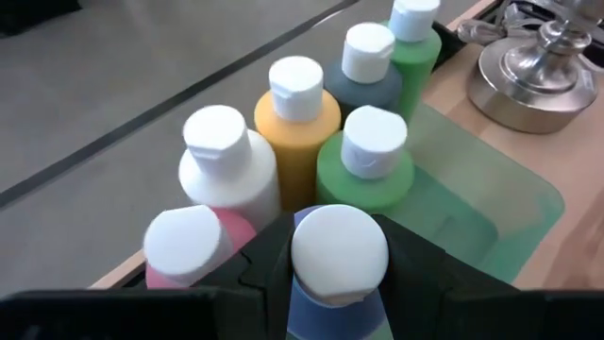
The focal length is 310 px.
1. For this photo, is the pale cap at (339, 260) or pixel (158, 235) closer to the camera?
the pale cap at (339, 260)
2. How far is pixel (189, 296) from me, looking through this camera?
~3.5 centimetres
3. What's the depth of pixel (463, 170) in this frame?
~28.7 centimetres
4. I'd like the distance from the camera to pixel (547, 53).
~32.2 centimetres
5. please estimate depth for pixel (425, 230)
~28.9 centimetres
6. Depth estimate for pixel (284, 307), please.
~8.2 centimetres
